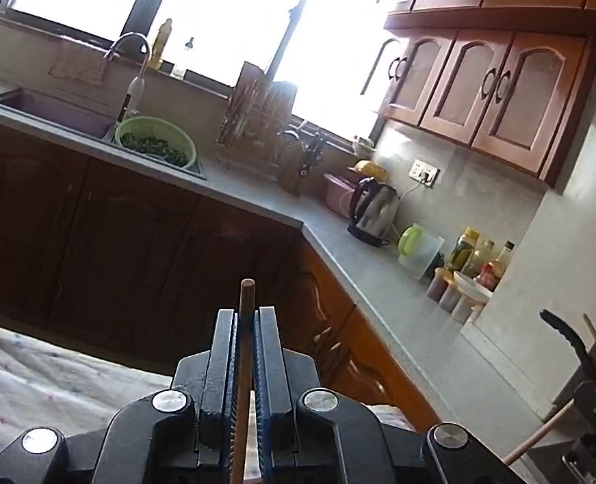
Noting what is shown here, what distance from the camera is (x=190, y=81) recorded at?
1.649 m

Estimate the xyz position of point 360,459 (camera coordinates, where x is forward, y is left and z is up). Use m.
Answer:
(0.068, -0.012, -0.039)

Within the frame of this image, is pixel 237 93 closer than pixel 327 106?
Yes

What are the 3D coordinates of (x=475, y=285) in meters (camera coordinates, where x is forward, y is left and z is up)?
(1.180, -0.533, -0.134)

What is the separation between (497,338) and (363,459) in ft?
3.538

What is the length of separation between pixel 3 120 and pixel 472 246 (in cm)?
156.7

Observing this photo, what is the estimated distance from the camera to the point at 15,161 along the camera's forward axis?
1050 millimetres

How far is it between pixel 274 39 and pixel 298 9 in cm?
19.3

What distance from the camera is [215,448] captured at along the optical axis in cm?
7.4

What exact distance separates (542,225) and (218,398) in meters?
1.097

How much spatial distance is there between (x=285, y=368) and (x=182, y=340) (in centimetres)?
147.0

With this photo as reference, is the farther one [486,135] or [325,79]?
[325,79]

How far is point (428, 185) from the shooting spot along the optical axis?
5.785ft

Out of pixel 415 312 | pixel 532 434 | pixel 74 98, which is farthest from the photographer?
pixel 74 98

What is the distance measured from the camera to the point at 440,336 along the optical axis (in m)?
0.998

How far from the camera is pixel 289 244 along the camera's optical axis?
143.8cm

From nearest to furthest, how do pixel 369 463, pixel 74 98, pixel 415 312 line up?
pixel 369 463 < pixel 415 312 < pixel 74 98

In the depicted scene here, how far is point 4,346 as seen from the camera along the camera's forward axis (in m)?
0.402

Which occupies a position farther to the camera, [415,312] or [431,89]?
[431,89]

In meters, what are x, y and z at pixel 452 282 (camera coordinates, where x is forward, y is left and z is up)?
(1.214, -0.468, -0.126)

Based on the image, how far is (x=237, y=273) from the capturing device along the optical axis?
55.96 inches

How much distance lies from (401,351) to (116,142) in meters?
1.106

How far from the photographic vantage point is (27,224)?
113.9 cm
